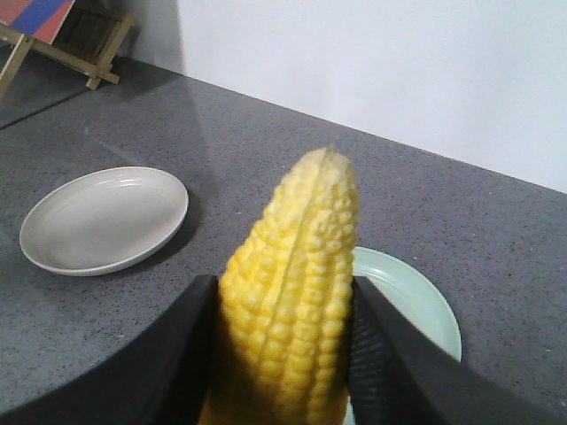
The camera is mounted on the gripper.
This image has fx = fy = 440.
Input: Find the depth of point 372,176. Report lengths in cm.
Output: The depth is 61.3 centimetres.
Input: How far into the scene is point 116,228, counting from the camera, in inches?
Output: Depth: 22.0 inches.
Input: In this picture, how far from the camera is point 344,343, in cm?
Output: 10.3 centimetres, roughly.
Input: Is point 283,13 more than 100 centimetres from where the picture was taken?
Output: No.
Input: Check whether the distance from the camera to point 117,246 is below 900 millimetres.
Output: Yes.
